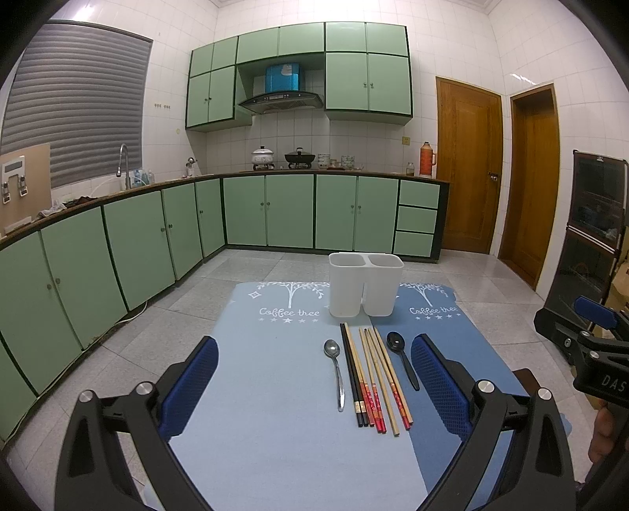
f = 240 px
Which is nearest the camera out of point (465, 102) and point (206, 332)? point (206, 332)
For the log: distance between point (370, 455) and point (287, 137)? 2.74 m
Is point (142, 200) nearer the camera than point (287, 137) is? yes
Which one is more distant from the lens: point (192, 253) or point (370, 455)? point (192, 253)
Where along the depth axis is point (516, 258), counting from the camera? 2.11 m
